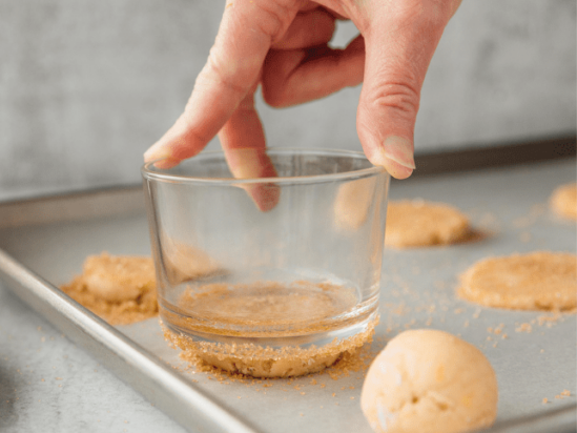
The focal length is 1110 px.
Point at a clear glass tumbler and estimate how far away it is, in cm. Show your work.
Pixel: (267, 251)
Opposite edges: (153, 253), (383, 247)
Size in the image = sqrt((383 - 153)**2 + (253 - 247)**2) = 230 px
Physical size ~ 7.8 cm
Distance = focal length * physical size / size in the image = 1110 * 7.8 / 230 = 37.6 cm
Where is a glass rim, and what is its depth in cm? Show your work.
Pixel: (287, 179)
Opposite edges: (142, 172), (382, 166)
Size in the image = sqrt((382 - 142)**2 + (172 - 166)**2) = 240 px
Physical size ~ 8.0 cm
Distance = focal length * physical size / size in the image = 1110 * 8.0 / 240 = 37.0 cm
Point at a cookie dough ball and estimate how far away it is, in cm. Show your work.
Pixel: (429, 389)
Opposite edges: (362, 397), (495, 382)
Size in the image = sqrt((495 - 362)**2 + (397 - 382)**2) = 134 px
Physical size ~ 4.0 cm
Distance = focal length * physical size / size in the image = 1110 * 4.0 / 134 = 33.1 cm
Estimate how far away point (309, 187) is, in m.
0.358
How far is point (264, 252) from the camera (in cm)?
39.8
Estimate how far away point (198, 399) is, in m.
0.332
